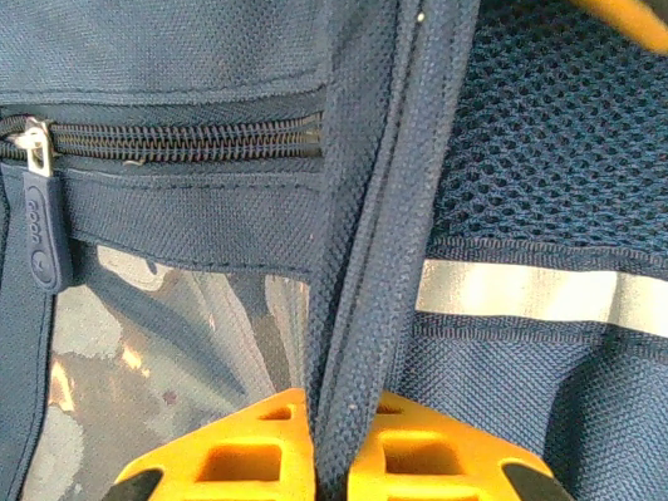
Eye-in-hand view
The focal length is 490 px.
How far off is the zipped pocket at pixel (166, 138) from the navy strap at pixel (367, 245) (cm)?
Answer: Close to 5.8 centimetres.
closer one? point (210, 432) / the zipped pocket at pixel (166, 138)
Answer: Point (210, 432), I think.
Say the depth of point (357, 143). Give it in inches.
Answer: It's 2.6 inches away.
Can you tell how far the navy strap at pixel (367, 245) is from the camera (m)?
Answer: About 0.067 metres from the camera.
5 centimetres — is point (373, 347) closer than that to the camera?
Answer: Nope
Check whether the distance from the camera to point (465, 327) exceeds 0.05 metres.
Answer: Yep
